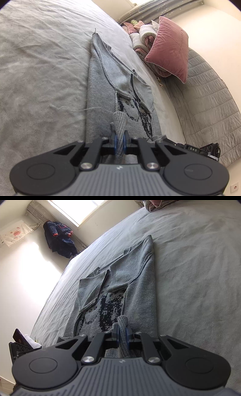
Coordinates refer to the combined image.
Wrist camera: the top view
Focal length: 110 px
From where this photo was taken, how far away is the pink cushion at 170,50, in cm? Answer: It's about 75.0 cm away.
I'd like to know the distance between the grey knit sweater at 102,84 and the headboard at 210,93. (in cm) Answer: approx 108.3 cm
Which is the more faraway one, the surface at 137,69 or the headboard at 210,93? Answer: The farther one is the headboard at 210,93.
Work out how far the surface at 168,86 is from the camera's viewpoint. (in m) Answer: That's 1.087 m.
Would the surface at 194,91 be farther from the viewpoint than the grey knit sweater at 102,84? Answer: Yes.
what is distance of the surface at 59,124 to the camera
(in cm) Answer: The camera is 12.1 cm from the surface at 59,124.
